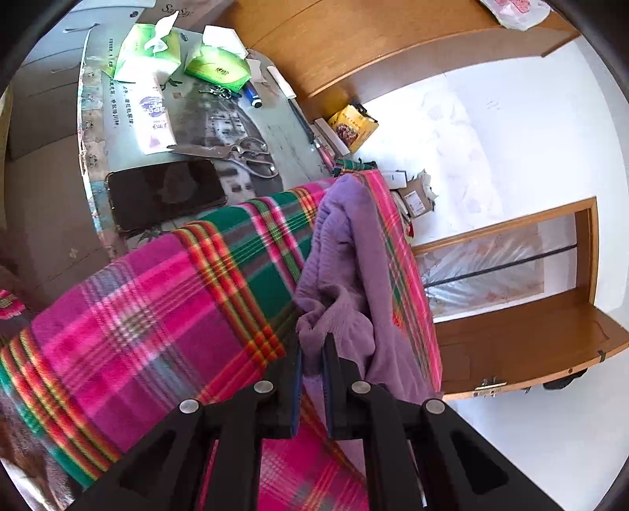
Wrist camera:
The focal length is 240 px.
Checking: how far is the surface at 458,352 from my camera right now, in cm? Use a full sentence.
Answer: The surface at 458,352 has a depth from the camera of 136.6 centimetres.
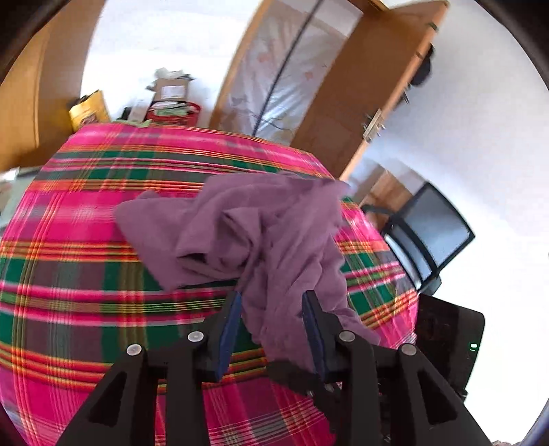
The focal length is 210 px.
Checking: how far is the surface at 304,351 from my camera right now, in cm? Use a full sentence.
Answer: The surface at 304,351 has a depth from the camera of 16.1 centimetres.
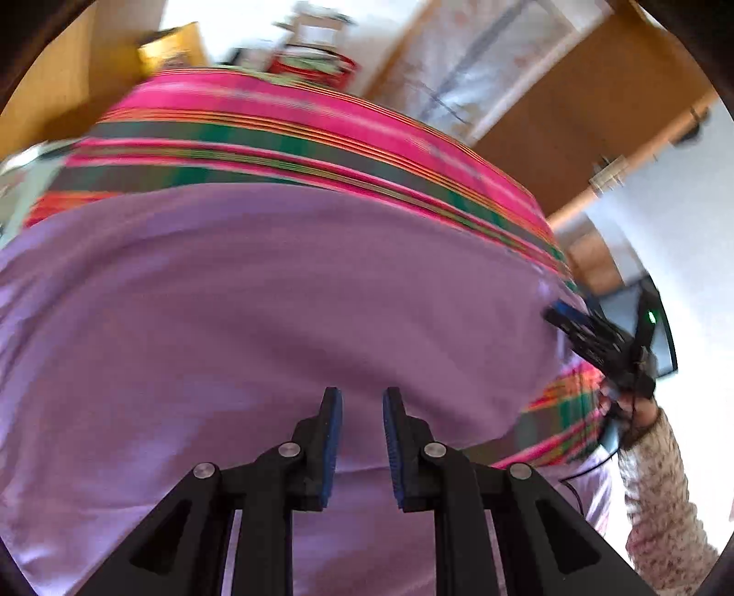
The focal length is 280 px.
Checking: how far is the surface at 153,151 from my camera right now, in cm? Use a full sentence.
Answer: The surface at 153,151 has a depth from the camera of 15.4 centimetres.
